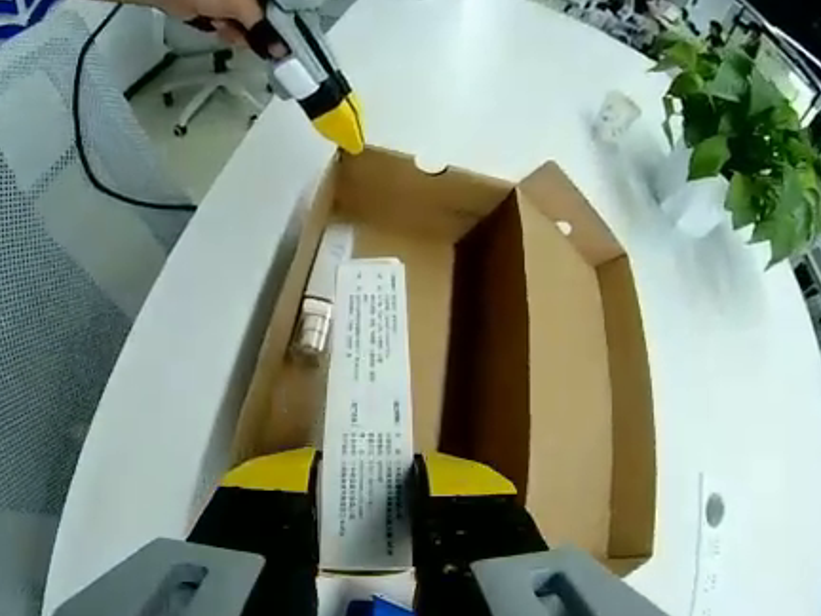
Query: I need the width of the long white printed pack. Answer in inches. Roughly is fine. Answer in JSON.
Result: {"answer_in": 1}
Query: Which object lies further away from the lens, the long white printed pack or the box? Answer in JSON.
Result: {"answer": "box"}
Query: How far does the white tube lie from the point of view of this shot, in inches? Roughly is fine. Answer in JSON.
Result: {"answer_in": 12}
